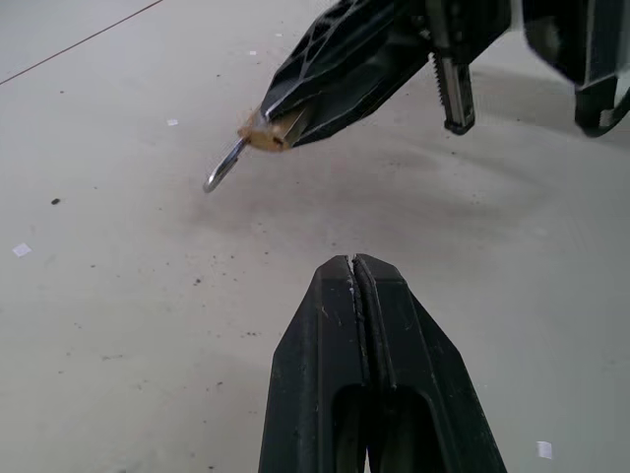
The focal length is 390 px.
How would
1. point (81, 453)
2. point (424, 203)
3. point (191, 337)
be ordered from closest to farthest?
point (81, 453), point (191, 337), point (424, 203)

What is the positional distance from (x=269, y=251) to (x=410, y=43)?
9.4cm

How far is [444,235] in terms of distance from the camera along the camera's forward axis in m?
0.166

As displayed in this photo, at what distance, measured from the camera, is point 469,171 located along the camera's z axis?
0.640ft

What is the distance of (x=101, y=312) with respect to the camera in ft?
0.432

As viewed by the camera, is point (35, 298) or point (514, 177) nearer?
point (35, 298)

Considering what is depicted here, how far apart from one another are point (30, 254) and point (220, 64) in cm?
16.0

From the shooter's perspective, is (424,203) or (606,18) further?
(424,203)

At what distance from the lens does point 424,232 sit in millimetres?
167

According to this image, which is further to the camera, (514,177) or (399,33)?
(514,177)

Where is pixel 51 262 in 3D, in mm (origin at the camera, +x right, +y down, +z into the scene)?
(-98, 9, 143)

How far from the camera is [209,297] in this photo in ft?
0.455

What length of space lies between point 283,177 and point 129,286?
3.18 inches

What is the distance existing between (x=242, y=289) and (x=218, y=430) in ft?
0.159

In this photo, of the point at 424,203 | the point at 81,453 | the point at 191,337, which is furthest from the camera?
the point at 424,203

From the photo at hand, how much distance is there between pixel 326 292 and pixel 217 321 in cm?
7.1

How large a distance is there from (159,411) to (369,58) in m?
0.134

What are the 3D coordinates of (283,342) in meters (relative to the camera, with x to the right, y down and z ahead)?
(-0.006, 0.019, 0.070)

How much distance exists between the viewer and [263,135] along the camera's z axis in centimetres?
14.1

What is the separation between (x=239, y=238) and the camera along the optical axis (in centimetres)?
15.7

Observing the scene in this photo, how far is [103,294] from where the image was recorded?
136 millimetres

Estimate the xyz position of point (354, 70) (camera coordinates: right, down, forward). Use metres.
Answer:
(0.014, -0.059, 0.137)

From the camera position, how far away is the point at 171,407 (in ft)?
0.371
